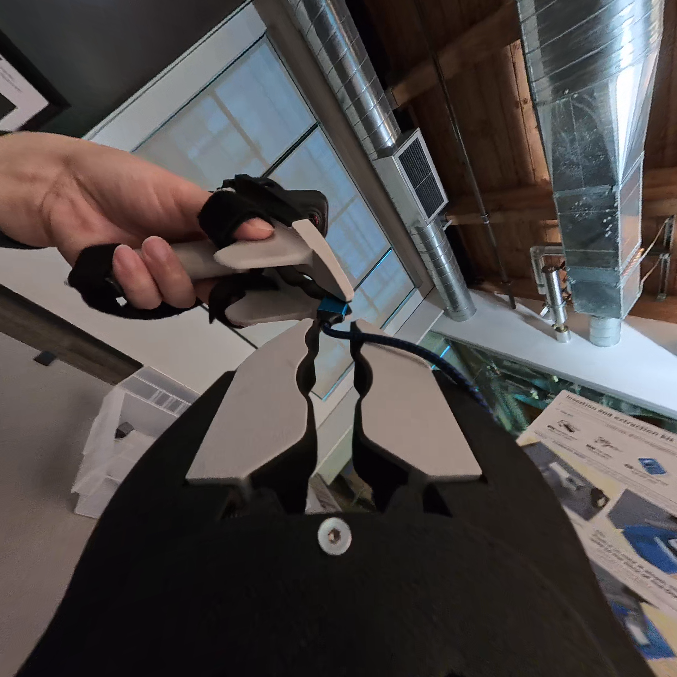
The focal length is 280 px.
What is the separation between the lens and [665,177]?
1.83 meters

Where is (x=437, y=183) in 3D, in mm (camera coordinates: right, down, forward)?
(872, -1368, 2512)

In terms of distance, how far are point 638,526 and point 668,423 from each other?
3858mm

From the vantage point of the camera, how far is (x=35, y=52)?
0.82 meters

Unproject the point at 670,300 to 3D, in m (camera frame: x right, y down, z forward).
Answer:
(2.883, -0.332, 2.466)

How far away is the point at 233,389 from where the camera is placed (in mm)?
88

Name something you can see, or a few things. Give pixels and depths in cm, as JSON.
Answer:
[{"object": "blue USB plug", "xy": [332, 307], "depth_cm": 14.9}, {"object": "printed instruction sheet", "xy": [601, 472], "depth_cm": 43.7}]

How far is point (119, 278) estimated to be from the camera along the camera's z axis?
0.15 m

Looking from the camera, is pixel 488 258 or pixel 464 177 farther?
pixel 488 258

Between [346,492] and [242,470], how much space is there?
13.666 ft

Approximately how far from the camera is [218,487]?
62 mm

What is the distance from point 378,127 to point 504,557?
279.5cm

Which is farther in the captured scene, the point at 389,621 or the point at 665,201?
the point at 665,201

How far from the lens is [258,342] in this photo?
306.7 centimetres

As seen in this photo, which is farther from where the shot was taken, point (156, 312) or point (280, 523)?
point (156, 312)

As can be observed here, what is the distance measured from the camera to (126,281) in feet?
0.51

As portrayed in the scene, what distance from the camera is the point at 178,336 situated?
258.3cm

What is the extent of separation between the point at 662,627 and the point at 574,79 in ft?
6.27
